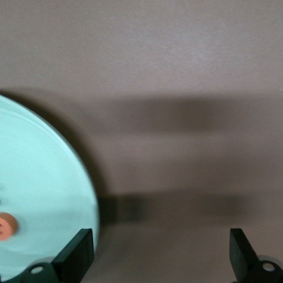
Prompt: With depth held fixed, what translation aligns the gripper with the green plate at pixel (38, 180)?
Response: 108 millimetres left, then 30 millimetres up

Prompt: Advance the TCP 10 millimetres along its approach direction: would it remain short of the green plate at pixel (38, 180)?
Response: yes

